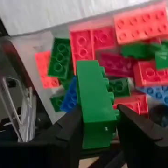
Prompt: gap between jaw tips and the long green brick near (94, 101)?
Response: 17 mm.

